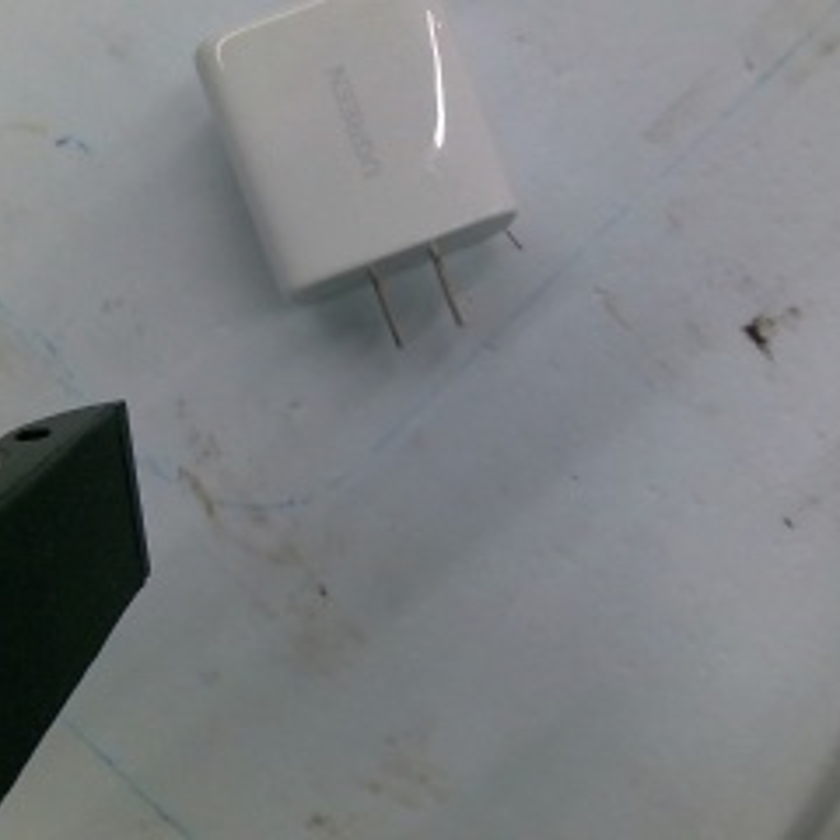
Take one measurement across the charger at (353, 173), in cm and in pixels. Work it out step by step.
Physical span ≈ 4.5 cm
Endpoints: (249, 213), (485, 125)
Span in pixels = sqrt((485 - 249)^2 + (213 - 125)^2) = 252 px
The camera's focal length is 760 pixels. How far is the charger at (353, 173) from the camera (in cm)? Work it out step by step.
Depth = focal length * physical span / span in pixels = 760 * 4.5 / 252 = 13.6 cm
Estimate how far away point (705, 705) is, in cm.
17.1
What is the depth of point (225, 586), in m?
0.16
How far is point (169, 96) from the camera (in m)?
0.16
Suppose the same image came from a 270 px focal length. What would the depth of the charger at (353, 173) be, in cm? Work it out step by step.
Depth = focal length * physical span / span in pixels = 270 * 4.5 / 252 = 4.8 cm
